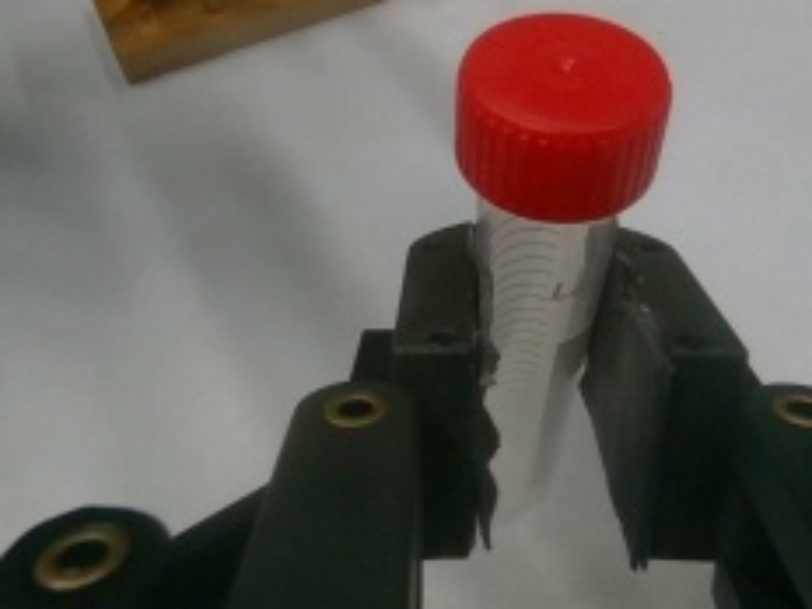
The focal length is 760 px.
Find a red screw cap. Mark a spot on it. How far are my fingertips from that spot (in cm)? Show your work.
Where the fingertips would meet: pixel (521, 295), depth ≈ 11.2 cm
Red screw cap: pixel (561, 75), depth ≈ 5.9 cm
Ahead = object depth − fingertip depth = 5.9 − 11.2 = -5.3 cm
Right of the fingertips ≈ -0.1 cm
Down from the fingertips ≈ -2.0 cm
Total distance = √(ahead² + right² + down²) = √((-5.3)² + (-0.1)² + (-2.0)²) = 5.7 cm
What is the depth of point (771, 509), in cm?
6.2
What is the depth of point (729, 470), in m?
0.074
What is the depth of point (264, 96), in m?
0.312
